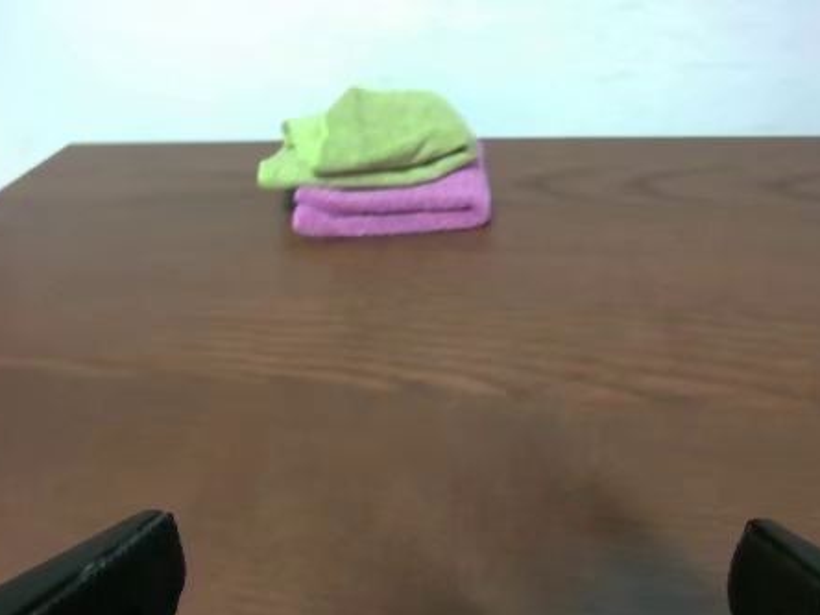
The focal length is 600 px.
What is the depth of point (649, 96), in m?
0.592
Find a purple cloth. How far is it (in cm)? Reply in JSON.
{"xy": [444, 204], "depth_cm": 46.1}
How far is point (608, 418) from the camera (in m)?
0.316
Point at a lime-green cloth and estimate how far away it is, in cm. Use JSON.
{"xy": [392, 139], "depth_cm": 47.4}
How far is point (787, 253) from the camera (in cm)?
41.8
